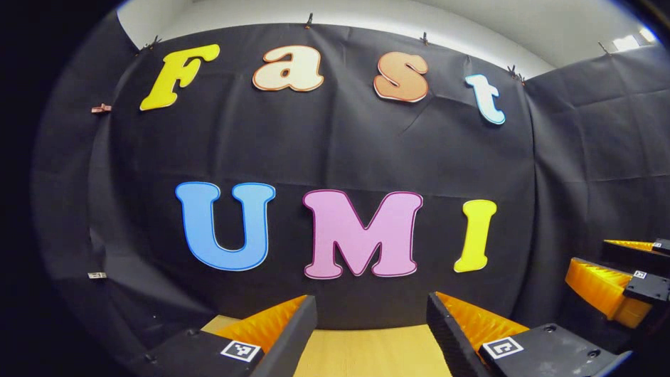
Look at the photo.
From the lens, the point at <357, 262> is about 56.5 cm away.
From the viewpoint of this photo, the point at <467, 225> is 57.4 cm away.
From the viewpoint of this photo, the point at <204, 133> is 54.3 cm away.
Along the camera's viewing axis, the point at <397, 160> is 58.1 cm out.
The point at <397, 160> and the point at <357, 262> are 32.6 cm apart.
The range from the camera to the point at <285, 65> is 56.6 cm.
